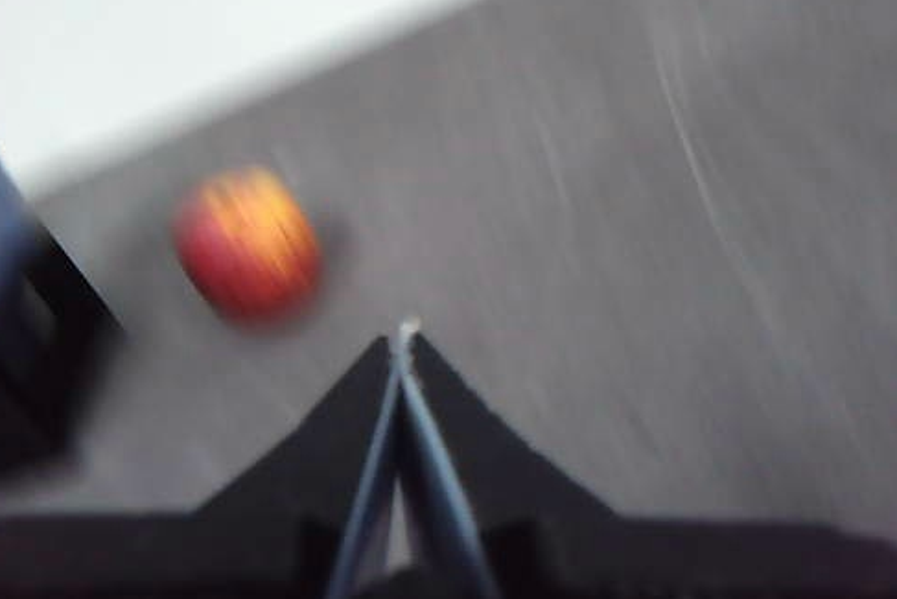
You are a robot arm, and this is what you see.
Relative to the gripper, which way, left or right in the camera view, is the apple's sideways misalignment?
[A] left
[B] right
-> A
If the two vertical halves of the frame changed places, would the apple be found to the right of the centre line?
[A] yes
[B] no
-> A
